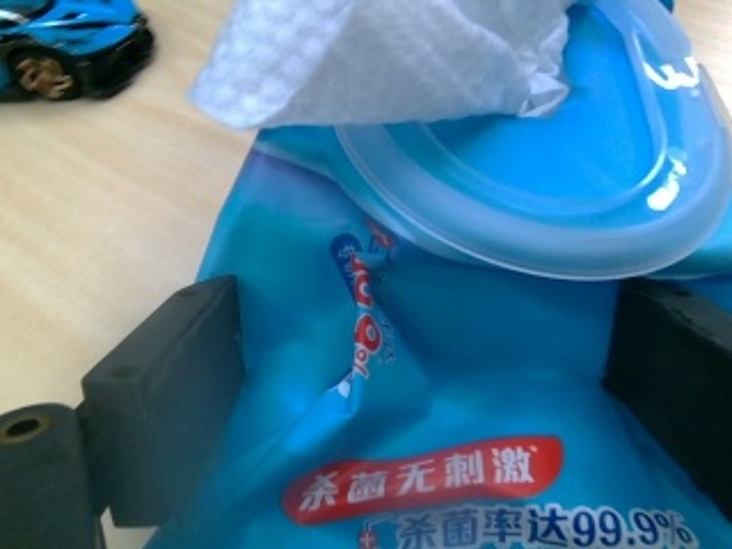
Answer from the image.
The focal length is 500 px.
Seen from the camera, pixel 259,234 lies at a depth of 9 centimetres.
For pixel 218,403 versus pixel 115,410, the deeper object is pixel 218,403.
Pixel 188,380 lies at roughly 7 centimetres from the camera.
Measured from the camera, the closer of pixel 200,454 and pixel 78,330 is pixel 200,454.
The real-world distance between pixel 316,147 and pixel 188,380 is approximately 5 centimetres.
